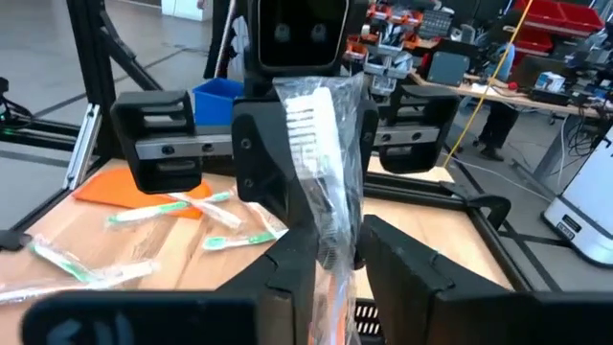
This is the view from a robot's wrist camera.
the depth at the point at (533, 225), in m? Tell me briefly. The depth is 2.16 metres.
The point at (404, 69) or the point at (415, 126): which one is farther away from the camera? Tell me briefly. Looks like the point at (404, 69).
Of the point at (550, 237) and the point at (556, 44), which has the smaller depth? Tell me briefly. The point at (550, 237), it seems.
What distance separates the point at (474, 53) from the camera, in m? Tell me briefly. About 1.95 metres from the camera.
